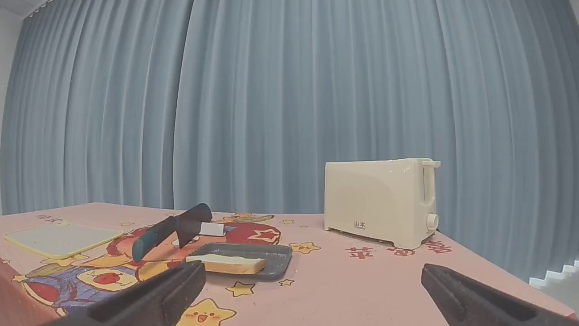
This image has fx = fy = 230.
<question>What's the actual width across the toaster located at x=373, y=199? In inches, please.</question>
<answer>roughly 5.8 inches</answer>
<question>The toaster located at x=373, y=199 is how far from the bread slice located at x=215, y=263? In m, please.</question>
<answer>roughly 0.291 metres</answer>
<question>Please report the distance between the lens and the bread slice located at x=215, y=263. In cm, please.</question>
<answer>roughly 25.4 centimetres</answer>
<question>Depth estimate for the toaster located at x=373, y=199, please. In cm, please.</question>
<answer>roughly 42.5 centimetres</answer>
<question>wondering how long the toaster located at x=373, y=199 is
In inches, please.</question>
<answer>roughly 9.2 inches</answer>
